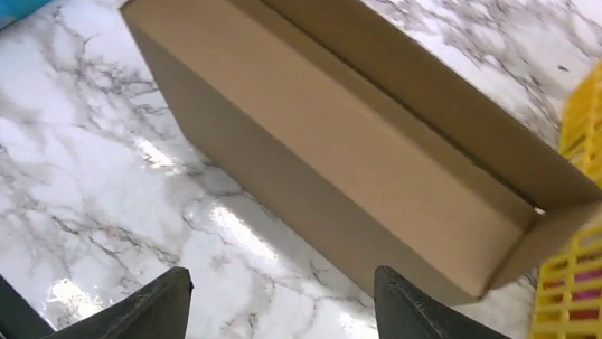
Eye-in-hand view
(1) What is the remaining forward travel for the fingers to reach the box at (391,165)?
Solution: 0.100 m
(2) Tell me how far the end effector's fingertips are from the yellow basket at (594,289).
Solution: 0.270 m
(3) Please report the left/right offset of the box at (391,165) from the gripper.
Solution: right 0.059 m
